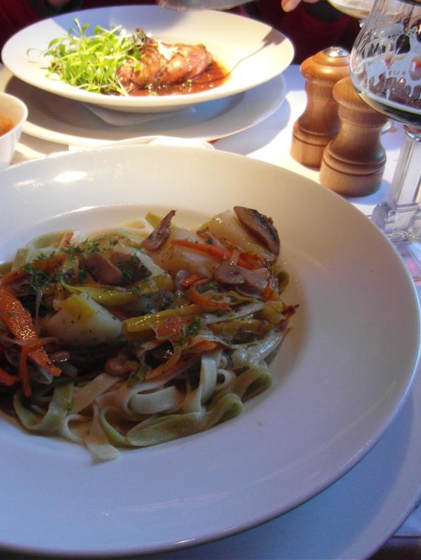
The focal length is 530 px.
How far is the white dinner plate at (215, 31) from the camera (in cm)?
58.0
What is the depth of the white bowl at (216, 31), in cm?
58.0
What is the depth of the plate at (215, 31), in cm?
58.0
